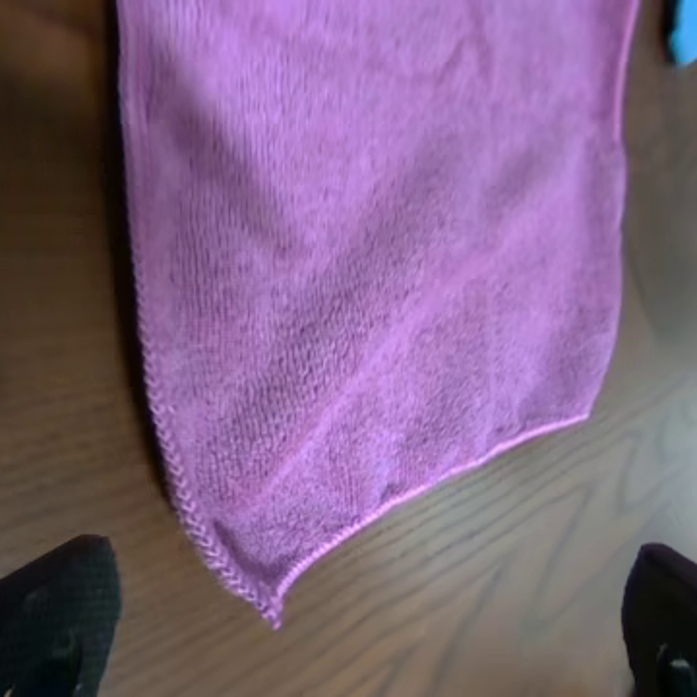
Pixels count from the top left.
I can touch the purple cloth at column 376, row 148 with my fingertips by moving 0.1 inches right, 1.6 inches up and 5.4 inches forward.
